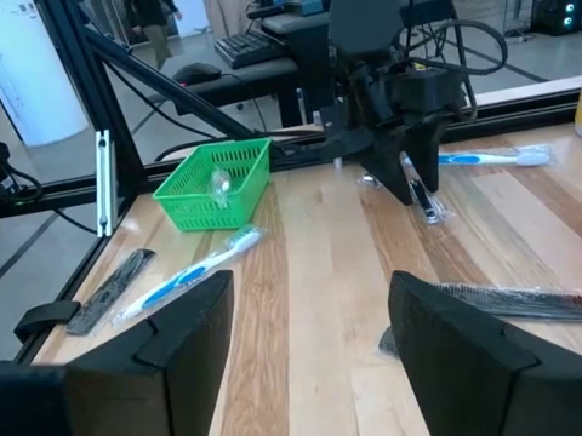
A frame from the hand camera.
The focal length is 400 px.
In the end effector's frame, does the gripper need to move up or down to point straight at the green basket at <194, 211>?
down
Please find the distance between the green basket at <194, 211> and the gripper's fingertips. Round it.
~14 inches
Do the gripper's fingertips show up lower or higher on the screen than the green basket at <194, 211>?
lower
